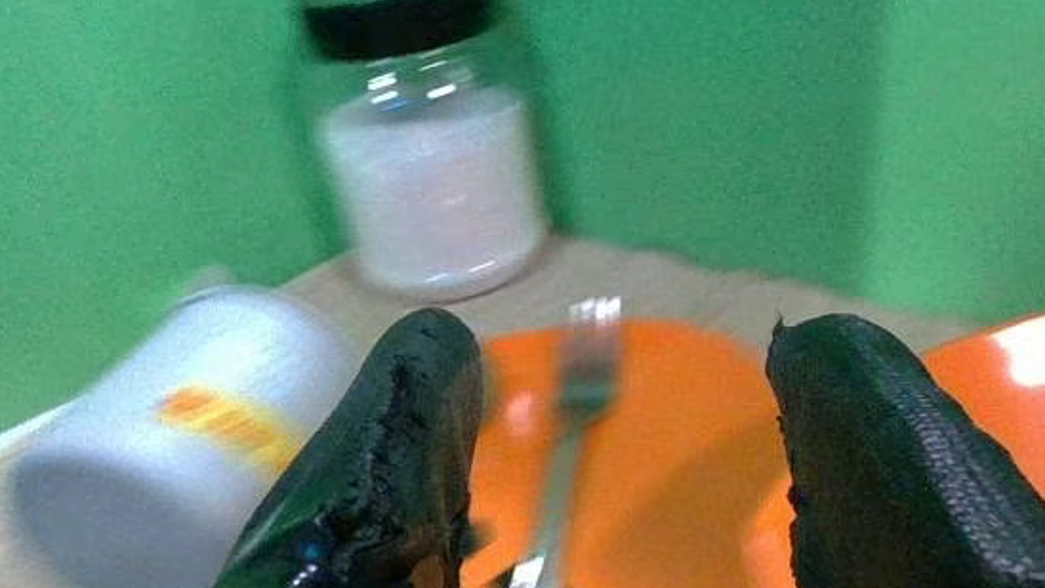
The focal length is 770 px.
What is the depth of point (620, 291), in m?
0.399
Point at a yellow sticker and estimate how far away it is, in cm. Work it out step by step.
Pixel: (245, 428)
Edges: (222, 444), (242, 401)
Size in the image = √((242 − 222)² + (444 − 401)²) = 47 px
True size ≈ 1.4 cm
Depth = focal length × true size ÷ size in the image = 770 × 1.4 ÷ 47 = 22.9 cm
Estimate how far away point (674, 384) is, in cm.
31.1
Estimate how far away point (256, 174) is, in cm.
41.7
